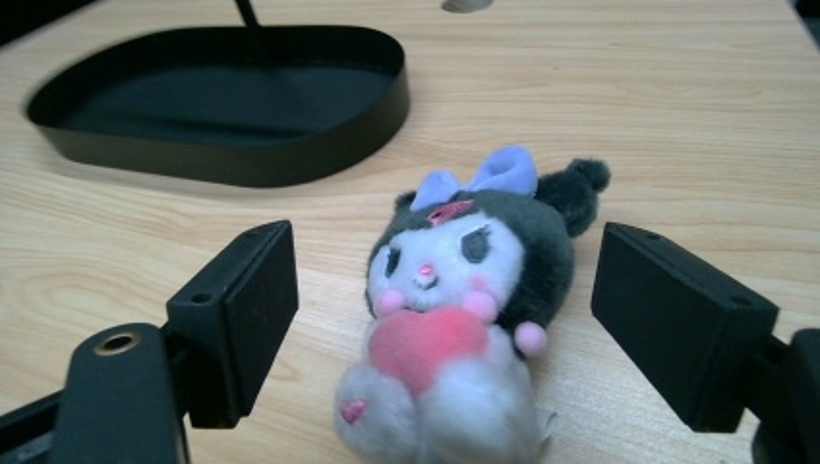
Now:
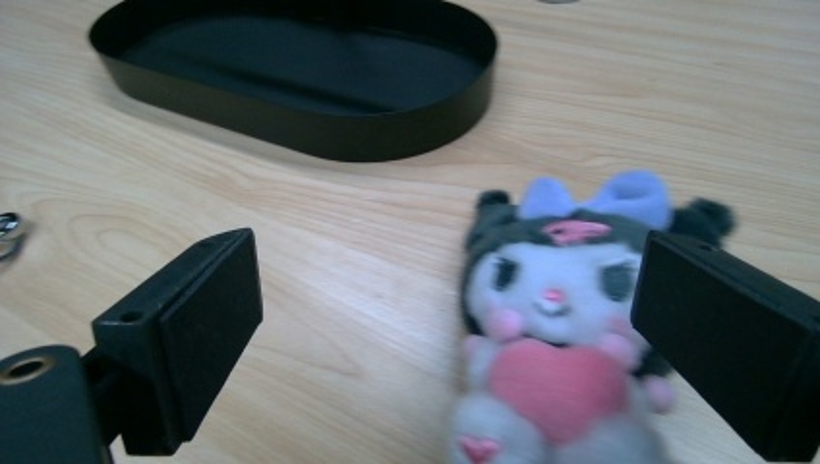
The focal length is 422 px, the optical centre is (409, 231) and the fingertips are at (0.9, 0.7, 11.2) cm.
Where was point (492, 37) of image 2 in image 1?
[400, 51]
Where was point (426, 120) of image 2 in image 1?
[343, 136]
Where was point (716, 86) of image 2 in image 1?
[612, 64]
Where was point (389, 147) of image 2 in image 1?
[315, 167]
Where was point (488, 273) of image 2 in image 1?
[381, 264]
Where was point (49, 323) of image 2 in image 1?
[1, 384]
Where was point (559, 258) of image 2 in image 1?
[430, 236]
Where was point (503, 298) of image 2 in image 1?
[390, 282]
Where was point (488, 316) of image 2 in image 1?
[376, 299]
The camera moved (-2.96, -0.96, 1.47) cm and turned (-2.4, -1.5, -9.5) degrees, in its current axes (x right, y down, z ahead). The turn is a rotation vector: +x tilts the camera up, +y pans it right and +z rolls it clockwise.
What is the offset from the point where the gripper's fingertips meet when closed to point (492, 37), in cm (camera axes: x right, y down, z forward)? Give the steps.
Same point in image 1: (400, 51)
Lens distortion: small
Without the rotation = (400, 51) rotated by (2.4, 1.5, 9.5) degrees = (443, 32)
Disparity in x = 443 - 492 = -49 px
Pixels from centre = 443 - 409 = 34 px
Depth = (focal length × move right - pixels from centre × move ahead) / disparity = (422 × (-2.96) - 34 × 1.47) / (-49) = (-1249.12 - 49.98) / (-49) = -1299.1 / (-49) = 26.5 cm
Right of the camera = (x - centre x) × depth / focal length = (492 - 409) × 26.5 / 422 = 5.2 cm
Down from the camera = (y - centre y) × depth / focal length = (37 - 231) × 26.5 / 422 = -12.2 cm
From the fingertips = (right, down, depth) - fingertips = (5.2, -12.2, 26.5) - (0.9, 0.7, 11.2) = (4.3, -12.9, 15.3) cm
Is that point where the fingertips would close? no
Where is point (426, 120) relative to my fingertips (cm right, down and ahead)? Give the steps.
Same point in image 1: (343, 136)
Lens distortion: small
Without the rotation = (343, 136) rotated by (2.4, 1.5, 9.5) degrees = (372, 109)
Disparity in x = 372 - 426 = -54 px
Pixels from centre = 372 - 409 = -37 px
Depth = (focal length × move right - pixels from centre × move ahead) / disparity = (422 × (-2.96) - (-37) × 1.47) / (-54) = (-1249.12 - (-54.39)) / (-54) = -1194.73 / (-54) = 22.1 cm
Right of the camera = (x - centre x) × depth / focal length = (426 - 409) × 22.1 / 422 = 0.9 cm
Down from the camera = (y - centre y) × depth / focal length = (120 - 231) × 22.1 / 422 = -5.8 cm
From the fingertips = (right, down, depth) - fingertips = (0.9, -5.8, 22.1) - (0.9, 0.7, 11.2) = (0.0, -6.5, 10.9) cm
Is that point where the fingertips would close? no
